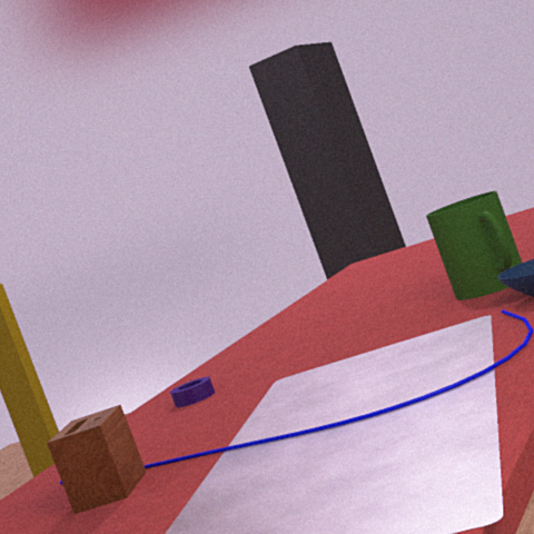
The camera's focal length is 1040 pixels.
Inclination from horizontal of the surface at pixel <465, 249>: 90°
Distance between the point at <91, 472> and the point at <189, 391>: 33.7 centimetres
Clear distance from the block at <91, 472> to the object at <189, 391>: 26.1 centimetres
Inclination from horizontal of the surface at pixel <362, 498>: 0°
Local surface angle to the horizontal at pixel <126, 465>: 90°
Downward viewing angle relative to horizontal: 4°
